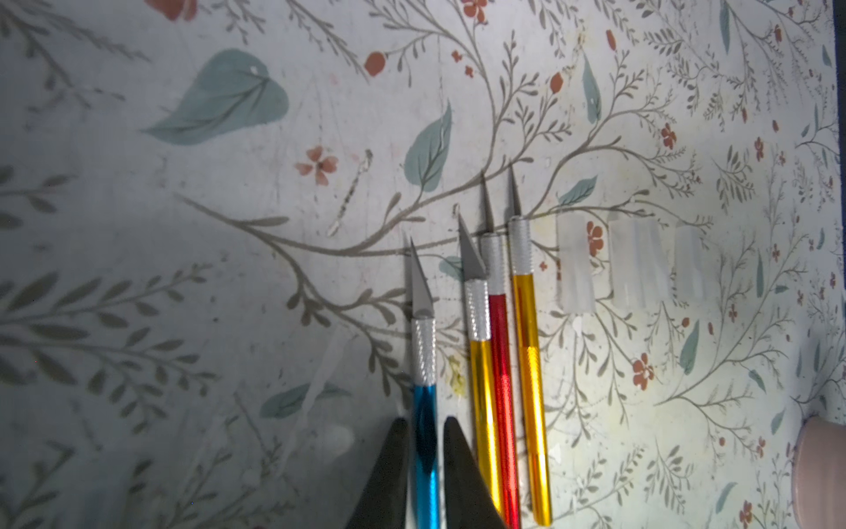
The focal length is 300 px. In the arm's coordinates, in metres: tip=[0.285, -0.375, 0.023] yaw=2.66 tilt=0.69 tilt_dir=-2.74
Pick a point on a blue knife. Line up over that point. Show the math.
Blue knife: pixel (423, 393)
Spot straight below the gripper: (422, 432)
Error right in the picture: about 0.001 m
Error up in the picture: about 0.012 m
Picture right, in the arm's axes = (cos(yaw), sin(yaw)) = (cos(2.66), sin(2.66)) = (-0.886, 0.463)
Picture up, in the arm's axes = (-sin(yaw), cos(yaw)) = (-0.463, -0.886)
Move = error right * picture right + error up * picture up = 0.001 * (-0.886, 0.463) + 0.012 * (-0.463, -0.886) = (-0.006, -0.010) m
Goal = tip + move = (0.285, -0.375) + (-0.006, -0.010) = (0.279, -0.385) m
Length of the move = sqrt((-0.006)^2 + (-0.010)^2) = 0.012 m
Lined up before the move (within 0.02 m)? 0.012 < 0.02, so yes
